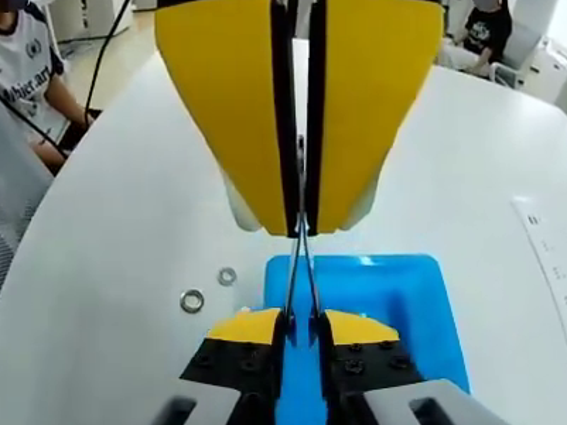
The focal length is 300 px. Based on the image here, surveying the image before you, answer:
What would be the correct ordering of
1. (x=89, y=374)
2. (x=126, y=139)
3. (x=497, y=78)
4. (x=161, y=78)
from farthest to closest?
(x=497, y=78) > (x=161, y=78) > (x=126, y=139) > (x=89, y=374)

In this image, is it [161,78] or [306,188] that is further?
[161,78]

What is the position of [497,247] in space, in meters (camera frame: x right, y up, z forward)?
(0.233, -0.047, 0.269)

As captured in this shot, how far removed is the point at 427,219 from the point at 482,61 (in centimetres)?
191.4

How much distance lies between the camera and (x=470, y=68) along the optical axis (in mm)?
1511

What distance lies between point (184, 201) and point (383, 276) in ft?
0.621

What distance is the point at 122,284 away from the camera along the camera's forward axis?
0.707 feet

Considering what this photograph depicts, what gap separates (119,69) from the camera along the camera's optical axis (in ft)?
6.446

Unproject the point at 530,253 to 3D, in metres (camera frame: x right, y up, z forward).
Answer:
(0.290, -0.060, 0.264)

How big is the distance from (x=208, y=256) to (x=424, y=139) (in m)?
0.326

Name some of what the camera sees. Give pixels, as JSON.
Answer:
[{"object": "thin metal tweezers", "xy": [299, 254]}]

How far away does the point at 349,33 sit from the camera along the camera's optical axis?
0.041m

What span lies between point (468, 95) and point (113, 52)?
2.880m

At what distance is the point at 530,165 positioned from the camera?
1.231 feet

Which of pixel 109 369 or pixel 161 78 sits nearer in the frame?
pixel 109 369

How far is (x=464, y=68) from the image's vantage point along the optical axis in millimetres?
1526

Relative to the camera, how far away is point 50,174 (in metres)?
0.270

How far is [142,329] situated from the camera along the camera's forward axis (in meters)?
0.196
